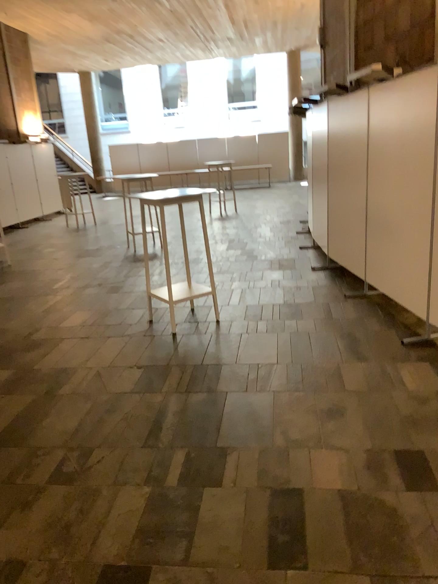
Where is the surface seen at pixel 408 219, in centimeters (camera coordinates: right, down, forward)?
(144, -50, 369)

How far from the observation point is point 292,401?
2.91 meters

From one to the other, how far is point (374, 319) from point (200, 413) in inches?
73.9

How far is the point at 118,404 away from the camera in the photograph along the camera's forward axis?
3.06 metres

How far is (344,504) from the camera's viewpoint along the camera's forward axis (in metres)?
2.07

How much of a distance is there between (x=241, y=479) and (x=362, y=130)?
3409 mm

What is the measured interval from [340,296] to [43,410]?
2864mm

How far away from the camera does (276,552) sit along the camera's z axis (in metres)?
1.86

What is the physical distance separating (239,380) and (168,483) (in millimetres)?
1038

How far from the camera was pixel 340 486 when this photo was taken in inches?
85.9

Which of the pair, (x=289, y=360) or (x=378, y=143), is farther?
(x=378, y=143)

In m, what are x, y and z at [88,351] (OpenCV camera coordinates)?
(-1.03, 0.53, 3.89)

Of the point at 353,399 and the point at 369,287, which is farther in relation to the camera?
the point at 369,287

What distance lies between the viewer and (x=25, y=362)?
379cm

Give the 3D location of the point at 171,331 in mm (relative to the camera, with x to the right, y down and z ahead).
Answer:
(-402, 388, 4172)

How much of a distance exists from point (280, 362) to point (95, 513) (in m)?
1.67

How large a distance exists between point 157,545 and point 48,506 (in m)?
0.60

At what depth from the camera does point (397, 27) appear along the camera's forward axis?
391 centimetres

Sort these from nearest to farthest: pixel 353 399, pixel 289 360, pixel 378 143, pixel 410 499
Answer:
1. pixel 410 499
2. pixel 353 399
3. pixel 289 360
4. pixel 378 143

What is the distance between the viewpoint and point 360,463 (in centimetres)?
232

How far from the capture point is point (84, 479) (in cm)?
237

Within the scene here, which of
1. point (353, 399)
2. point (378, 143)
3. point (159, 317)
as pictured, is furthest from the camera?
point (159, 317)
